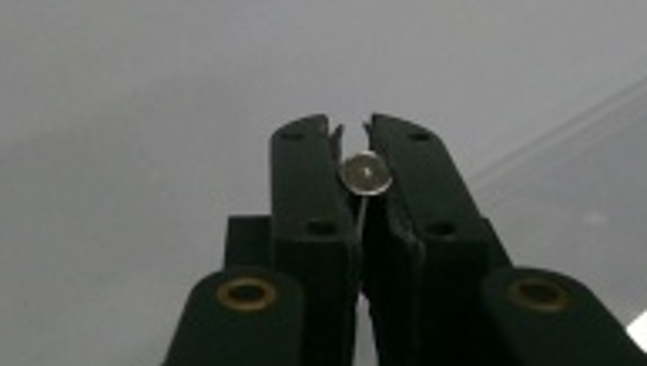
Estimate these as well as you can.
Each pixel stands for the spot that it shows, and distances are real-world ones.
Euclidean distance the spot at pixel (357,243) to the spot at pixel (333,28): 100 mm
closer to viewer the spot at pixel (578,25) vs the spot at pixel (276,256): the spot at pixel (276,256)
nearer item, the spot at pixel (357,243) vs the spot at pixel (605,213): the spot at pixel (357,243)
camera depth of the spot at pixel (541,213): 164 mm
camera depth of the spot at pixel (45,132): 148 mm
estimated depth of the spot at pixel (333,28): 172 mm
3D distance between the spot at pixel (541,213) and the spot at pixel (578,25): 54 mm
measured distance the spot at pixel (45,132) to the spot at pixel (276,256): 88 mm
